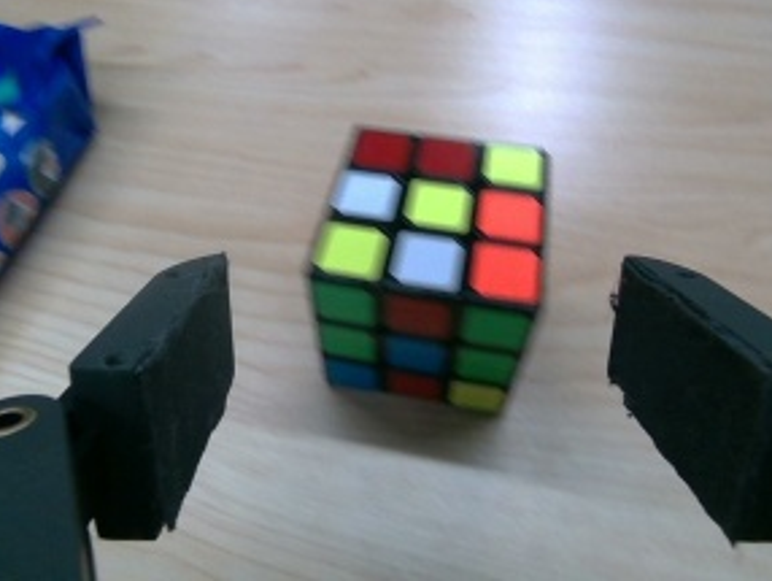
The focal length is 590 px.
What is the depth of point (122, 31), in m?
0.314
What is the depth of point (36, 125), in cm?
21.8
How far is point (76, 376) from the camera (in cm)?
6.6
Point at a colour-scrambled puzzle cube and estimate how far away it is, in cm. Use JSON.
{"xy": [425, 274], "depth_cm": 13.9}
